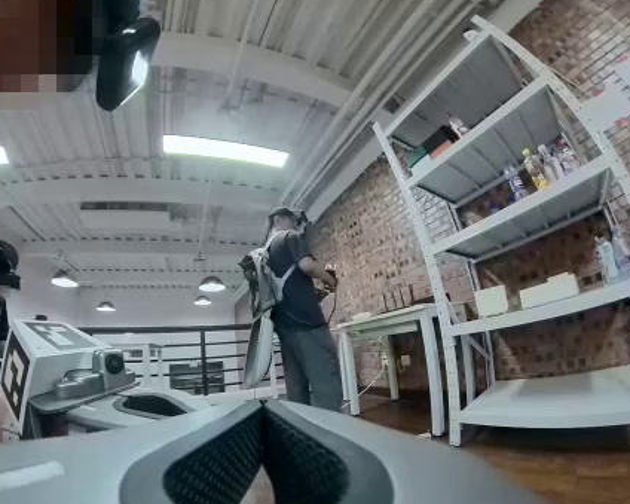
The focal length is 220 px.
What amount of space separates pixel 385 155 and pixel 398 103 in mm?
653

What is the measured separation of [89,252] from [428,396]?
16.682ft

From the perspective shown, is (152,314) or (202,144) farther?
(152,314)

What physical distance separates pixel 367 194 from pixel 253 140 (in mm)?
1421

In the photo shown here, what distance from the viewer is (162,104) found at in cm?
166.8

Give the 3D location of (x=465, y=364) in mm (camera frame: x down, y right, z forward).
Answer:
(744, 1113, 1373)

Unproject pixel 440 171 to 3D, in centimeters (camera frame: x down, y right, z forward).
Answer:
(-49.1, 75.6, 130.3)

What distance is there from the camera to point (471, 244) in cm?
126.4

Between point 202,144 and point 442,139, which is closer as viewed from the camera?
point 442,139

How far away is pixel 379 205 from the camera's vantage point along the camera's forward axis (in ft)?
7.884

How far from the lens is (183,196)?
8.349ft

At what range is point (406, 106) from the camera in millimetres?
2288

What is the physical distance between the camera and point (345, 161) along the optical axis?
2750mm

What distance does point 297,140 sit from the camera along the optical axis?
8.664 feet

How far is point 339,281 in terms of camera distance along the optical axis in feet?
9.240

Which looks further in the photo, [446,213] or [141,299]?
[141,299]

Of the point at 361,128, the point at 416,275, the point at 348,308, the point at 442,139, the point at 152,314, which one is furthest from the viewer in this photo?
the point at 152,314

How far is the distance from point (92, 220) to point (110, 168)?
3.034 feet

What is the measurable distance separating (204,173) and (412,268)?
260.1 centimetres

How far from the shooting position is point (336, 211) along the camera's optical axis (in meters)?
2.998

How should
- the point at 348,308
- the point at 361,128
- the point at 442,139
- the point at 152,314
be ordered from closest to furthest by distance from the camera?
the point at 442,139
the point at 361,128
the point at 348,308
the point at 152,314

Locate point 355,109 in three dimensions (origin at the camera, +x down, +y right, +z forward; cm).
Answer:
(-143.1, 44.5, 215.8)

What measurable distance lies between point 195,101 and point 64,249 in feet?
11.340
